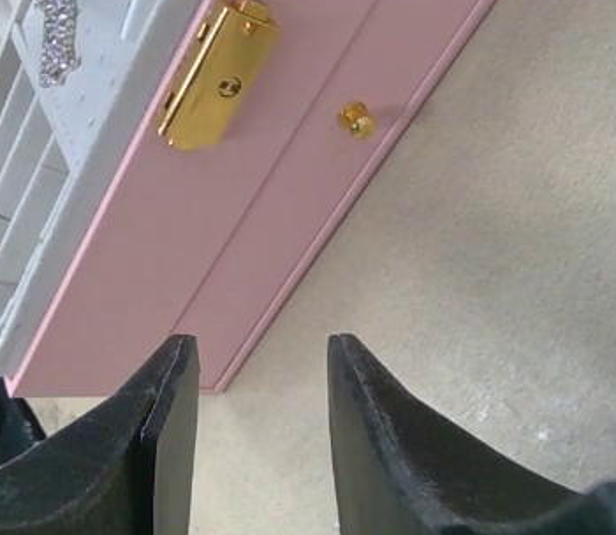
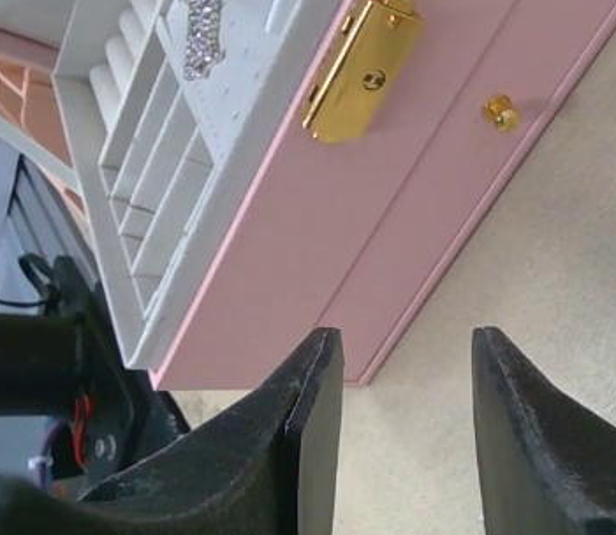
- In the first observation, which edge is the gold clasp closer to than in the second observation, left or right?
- left
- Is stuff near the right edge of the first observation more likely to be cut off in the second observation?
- yes
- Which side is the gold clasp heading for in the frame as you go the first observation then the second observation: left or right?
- right
